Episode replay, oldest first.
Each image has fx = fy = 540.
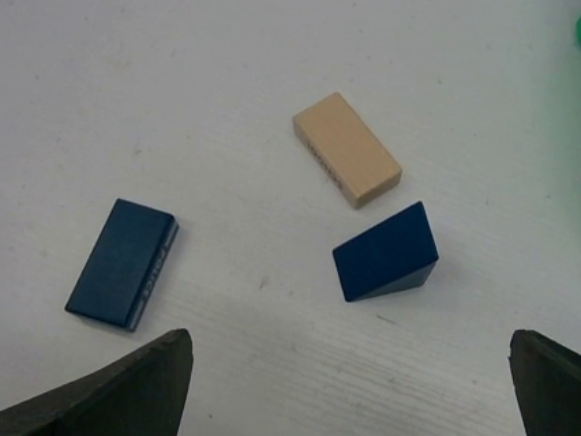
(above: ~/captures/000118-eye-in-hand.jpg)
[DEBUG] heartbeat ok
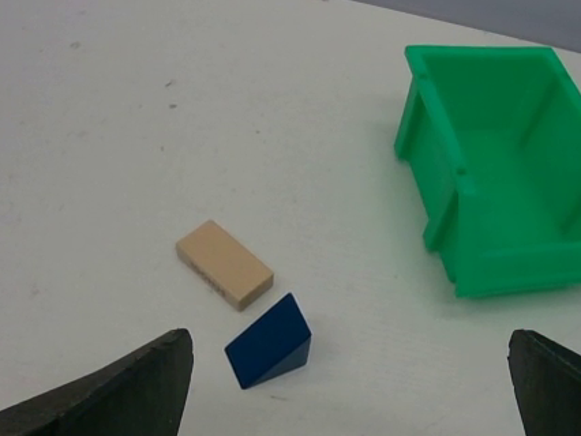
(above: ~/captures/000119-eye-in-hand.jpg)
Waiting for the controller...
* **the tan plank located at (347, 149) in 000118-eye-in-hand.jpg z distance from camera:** 27.4cm
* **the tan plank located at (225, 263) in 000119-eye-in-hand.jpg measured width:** 3.2cm
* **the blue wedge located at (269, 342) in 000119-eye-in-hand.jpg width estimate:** 3.4cm
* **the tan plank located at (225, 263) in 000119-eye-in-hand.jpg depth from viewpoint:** 33.0cm
